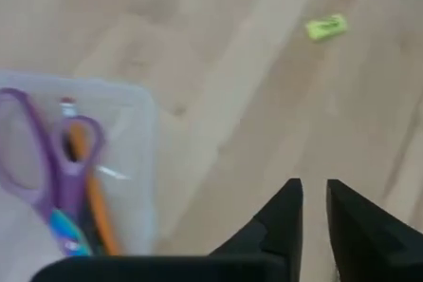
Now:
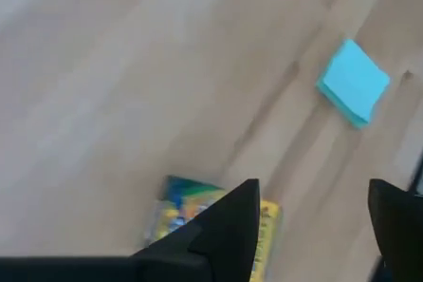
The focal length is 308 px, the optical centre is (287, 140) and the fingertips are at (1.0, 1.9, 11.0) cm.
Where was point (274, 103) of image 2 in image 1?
[406, 152]
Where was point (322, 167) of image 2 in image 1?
out of view
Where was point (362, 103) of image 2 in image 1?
out of view
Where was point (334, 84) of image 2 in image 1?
out of view
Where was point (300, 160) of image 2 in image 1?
out of view
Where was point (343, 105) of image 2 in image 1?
out of view
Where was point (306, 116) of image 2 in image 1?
out of view
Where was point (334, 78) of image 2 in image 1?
out of view
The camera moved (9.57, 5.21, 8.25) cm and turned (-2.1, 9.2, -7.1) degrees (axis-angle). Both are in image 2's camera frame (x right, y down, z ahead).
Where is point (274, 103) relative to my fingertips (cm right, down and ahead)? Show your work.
Same point in image 1: (406, 152)
Lens distortion: small
With the camera's turn undone = (406, 152) rotated by (2.1, -9.2, 7.1) degrees = (350, 151)
Parallax in x = 350 - 274 = 76 px
Pixels from centre = 350 - 287 = 63 px
Depth = (focal length · move right - pixels from centre · move ahead) / parallax = (308 · 9.57 - 63 · 8.25) / 76 = (2947.56 - 519.75) / 76 = 2427.81 / 76 = 31.9 cm
Right of the camera = (x - centre x) · depth / focal length = (274 - 287) · 31.9 / 308 = -1.3 cm
Down from the camera = (y - centre y) · depth / focal length = (103 - 140) · 31.9 / 308 = -3.8 cm
Offset = (right, down, depth) - fingertips = (-1.3, -3.8, 31.9) - (1.0, 1.9, 11.0) = (-2.3, -5.7, 20.9) cm
Between the fingers? no
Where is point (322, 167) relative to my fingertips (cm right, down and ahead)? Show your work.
Same point in image 1: out of view, so can't triangulate
Depth by eye ≈ 34.2 cm
Right of the camera = (x - centre x) · depth / focal length = (322 - 287) · 34.2 / 308 = 3.9 cm
Down from the camera = (y - centre y) · depth / focal length = (167 - 140) · 34.2 / 308 = 3.0 cm
Offset = (right, down, depth) - fingertips = (3.9, 3.0, 34.2) - (1.0, 1.9, 11.0) = (2.9, 1.1, 23.2) cm
Between the fingers? no
